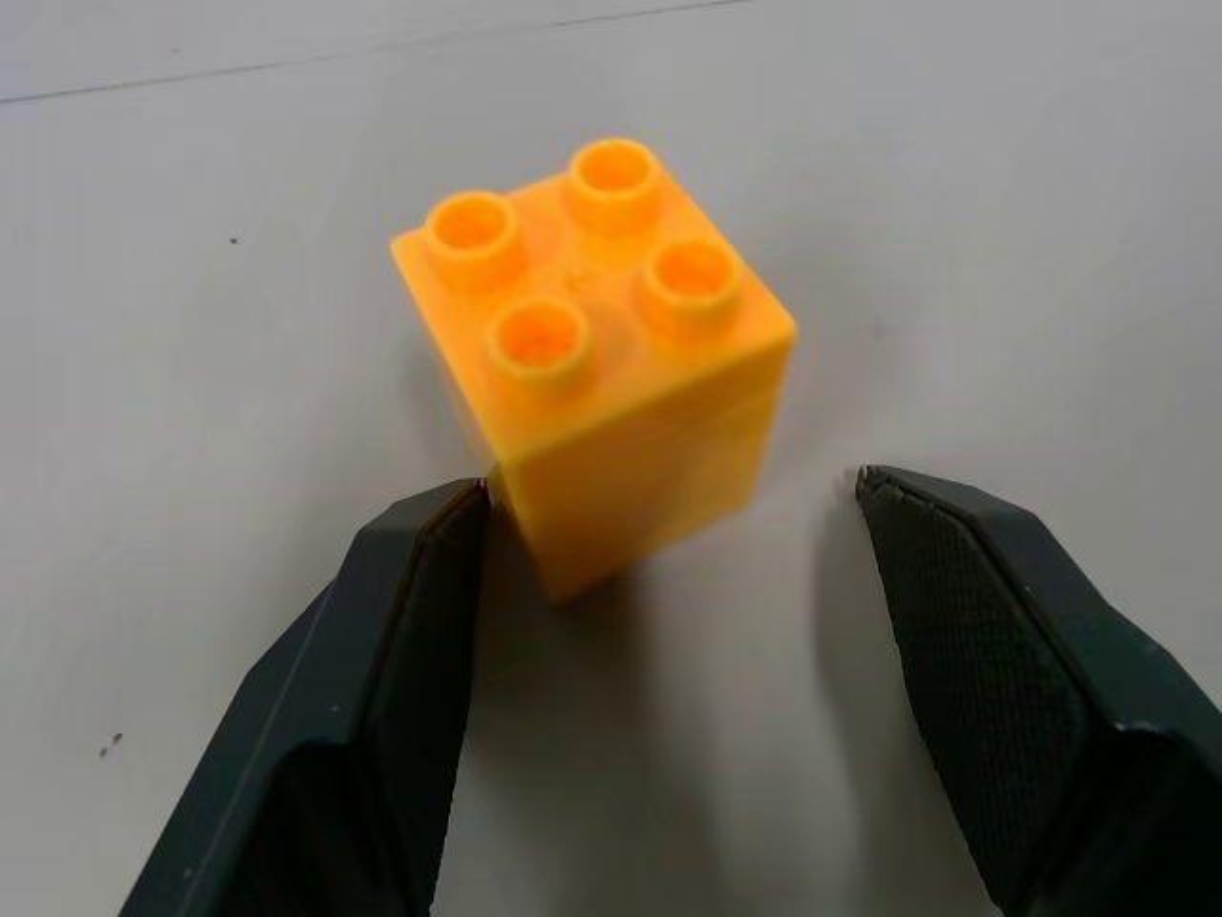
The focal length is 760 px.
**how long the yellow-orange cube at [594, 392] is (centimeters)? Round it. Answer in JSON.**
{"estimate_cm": 5}

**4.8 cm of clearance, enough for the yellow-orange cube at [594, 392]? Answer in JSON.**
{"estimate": true}

